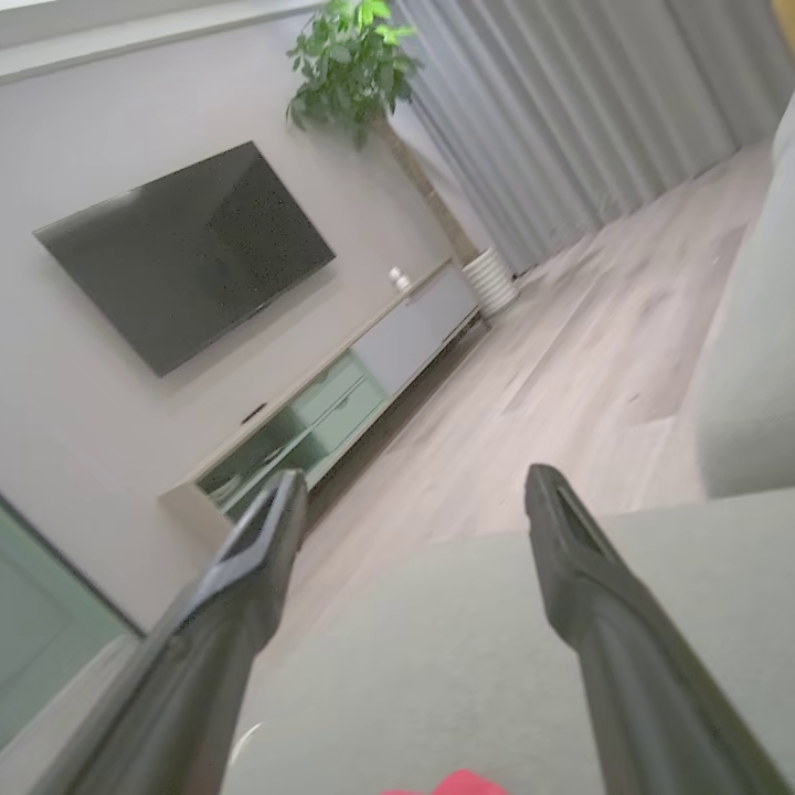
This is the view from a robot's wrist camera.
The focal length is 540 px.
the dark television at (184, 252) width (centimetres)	71.0
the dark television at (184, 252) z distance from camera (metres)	2.438
